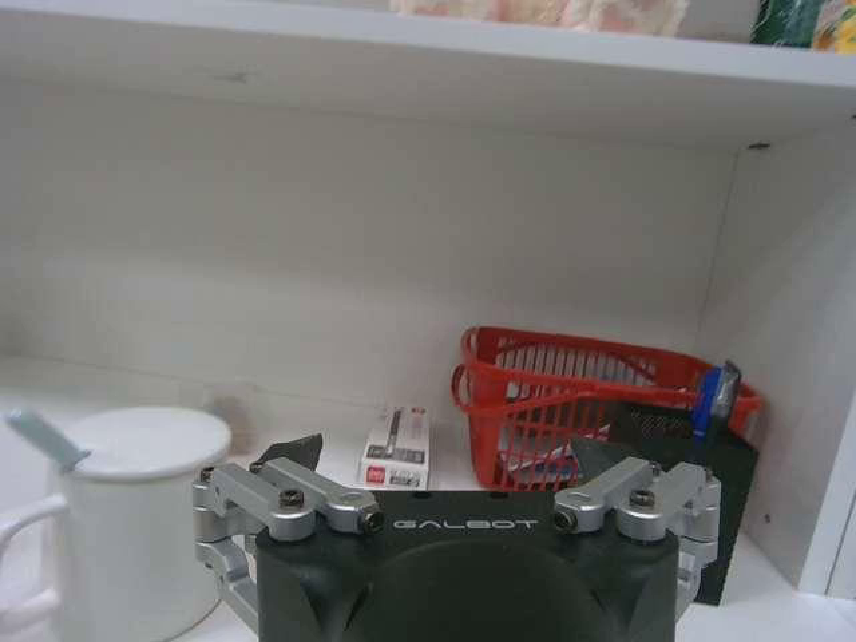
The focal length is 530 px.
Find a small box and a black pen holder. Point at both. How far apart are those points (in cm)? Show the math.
Small box: pixel (397, 448), depth ≈ 46.4 cm
Black pen holder: pixel (729, 484), depth ≈ 32.3 cm
Gap in the image plane ≈ 21.3 cm
Depth gap = 46.4 − 32.3 = 14.1 cm
Straight-line distance = √(gap in the image plane² + depth gap²) = √(21.3² + 14.1²) = 25.5 cm
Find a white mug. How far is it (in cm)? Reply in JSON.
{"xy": [135, 514], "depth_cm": 24.3}
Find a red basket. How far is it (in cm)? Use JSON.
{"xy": [589, 403], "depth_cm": 40.9}
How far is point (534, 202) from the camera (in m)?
0.560
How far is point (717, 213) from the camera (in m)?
0.545
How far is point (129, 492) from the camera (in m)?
0.240
